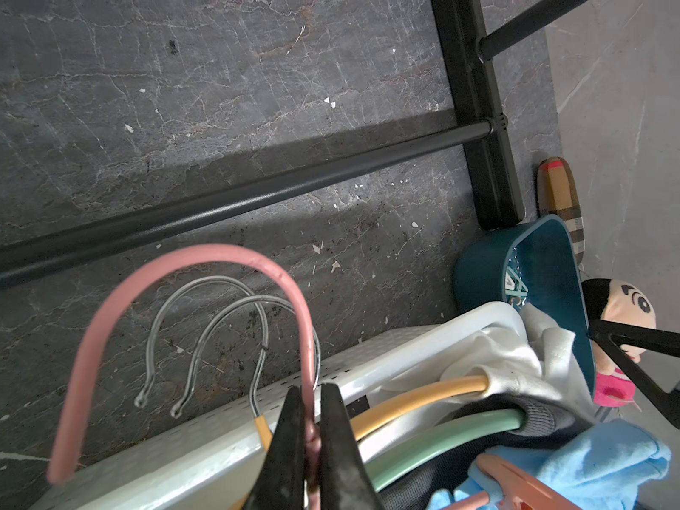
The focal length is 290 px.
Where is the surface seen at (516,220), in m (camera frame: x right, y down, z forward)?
(0.208, -0.039, 0.362)

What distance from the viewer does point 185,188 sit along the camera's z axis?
0.629 feet

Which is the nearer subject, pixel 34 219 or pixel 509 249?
pixel 34 219

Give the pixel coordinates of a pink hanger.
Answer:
[212, 256]

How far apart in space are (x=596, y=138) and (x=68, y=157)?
2.480 feet

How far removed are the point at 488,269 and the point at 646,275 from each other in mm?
458

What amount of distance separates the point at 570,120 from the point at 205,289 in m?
0.701

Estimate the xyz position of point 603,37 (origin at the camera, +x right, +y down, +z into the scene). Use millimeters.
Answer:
(441, -344, 510)

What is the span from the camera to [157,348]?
0.184 meters

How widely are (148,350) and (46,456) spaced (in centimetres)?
7.0

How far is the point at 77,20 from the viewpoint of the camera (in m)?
0.157

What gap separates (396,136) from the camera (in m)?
0.305

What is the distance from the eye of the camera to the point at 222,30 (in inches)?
8.08

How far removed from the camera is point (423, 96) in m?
0.328

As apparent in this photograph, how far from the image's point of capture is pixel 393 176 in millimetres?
302

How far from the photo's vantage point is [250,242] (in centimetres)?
21.8

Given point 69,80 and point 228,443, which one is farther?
point 69,80

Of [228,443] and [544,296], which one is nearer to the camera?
[228,443]
